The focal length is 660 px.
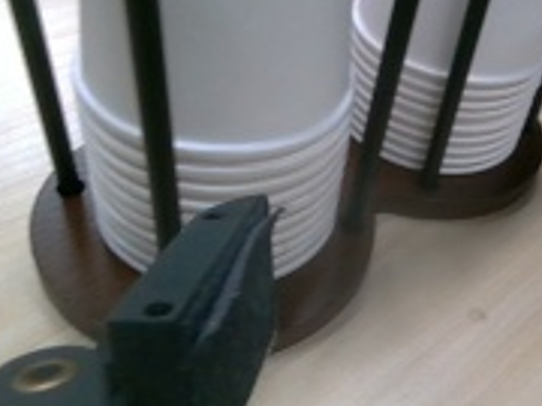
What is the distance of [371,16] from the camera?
223 millimetres

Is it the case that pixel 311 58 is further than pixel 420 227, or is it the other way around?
pixel 420 227

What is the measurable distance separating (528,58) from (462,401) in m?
0.119

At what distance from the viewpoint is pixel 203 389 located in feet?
0.242

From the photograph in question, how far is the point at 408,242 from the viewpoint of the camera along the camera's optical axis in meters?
0.232

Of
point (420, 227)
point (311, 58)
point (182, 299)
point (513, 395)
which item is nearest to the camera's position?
point (182, 299)

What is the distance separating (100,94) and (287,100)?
0.045 m

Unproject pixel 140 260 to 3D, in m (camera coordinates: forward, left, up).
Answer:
(0.198, 0.036, -0.016)

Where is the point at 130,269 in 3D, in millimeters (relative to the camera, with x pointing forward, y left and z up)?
(203, 39, -19)

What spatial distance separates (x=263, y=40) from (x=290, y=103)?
1.9 cm

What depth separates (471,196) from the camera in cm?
23.5

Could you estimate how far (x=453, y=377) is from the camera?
0.192 m

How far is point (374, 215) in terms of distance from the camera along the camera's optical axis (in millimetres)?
241

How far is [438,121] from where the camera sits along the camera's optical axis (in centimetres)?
21.7

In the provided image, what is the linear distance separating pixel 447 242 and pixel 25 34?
148mm

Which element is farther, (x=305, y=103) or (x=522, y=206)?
(x=522, y=206)

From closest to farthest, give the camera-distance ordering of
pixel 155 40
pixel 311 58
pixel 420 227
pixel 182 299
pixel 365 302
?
pixel 182 299, pixel 155 40, pixel 311 58, pixel 365 302, pixel 420 227

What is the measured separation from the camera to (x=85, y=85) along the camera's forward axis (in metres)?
0.174

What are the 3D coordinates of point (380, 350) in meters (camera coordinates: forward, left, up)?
(0.198, -0.034, -0.045)

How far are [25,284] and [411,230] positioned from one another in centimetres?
12.6

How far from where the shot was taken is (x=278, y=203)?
179 mm

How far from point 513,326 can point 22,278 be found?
15.4 cm

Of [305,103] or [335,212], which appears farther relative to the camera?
[335,212]
